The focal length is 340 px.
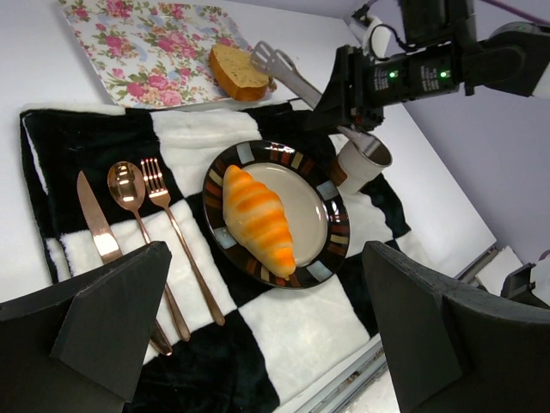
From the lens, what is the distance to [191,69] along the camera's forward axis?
1.765ft

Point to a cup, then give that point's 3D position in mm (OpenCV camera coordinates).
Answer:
[361,159], at (126, -77, 503)

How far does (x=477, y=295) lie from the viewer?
84 mm

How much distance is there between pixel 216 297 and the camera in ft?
1.245

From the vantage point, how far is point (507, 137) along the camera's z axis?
2.341 ft

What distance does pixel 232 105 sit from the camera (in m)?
0.542

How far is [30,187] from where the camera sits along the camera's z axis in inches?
13.23

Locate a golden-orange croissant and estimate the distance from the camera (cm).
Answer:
[256, 217], 39.2 cm

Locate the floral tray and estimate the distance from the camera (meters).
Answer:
[146,47], 0.512 meters

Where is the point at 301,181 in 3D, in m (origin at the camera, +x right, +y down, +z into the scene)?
(0.036, -0.045, 0.512)

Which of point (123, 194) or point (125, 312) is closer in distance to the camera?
point (125, 312)

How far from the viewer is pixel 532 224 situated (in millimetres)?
722

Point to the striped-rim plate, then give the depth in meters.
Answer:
(331, 215), 0.502 meters

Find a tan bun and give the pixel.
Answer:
[236, 73]

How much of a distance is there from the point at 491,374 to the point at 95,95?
0.497m

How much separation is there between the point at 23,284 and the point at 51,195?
0.089m

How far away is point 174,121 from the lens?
44.6cm

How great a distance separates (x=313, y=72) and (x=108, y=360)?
2.323 feet

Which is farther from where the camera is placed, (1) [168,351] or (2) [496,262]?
(2) [496,262]

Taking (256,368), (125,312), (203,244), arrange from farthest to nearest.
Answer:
(203,244) > (256,368) > (125,312)

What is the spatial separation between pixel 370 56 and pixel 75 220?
0.407 meters

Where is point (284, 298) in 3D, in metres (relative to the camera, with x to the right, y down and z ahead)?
(0.008, 0.107, 0.415)
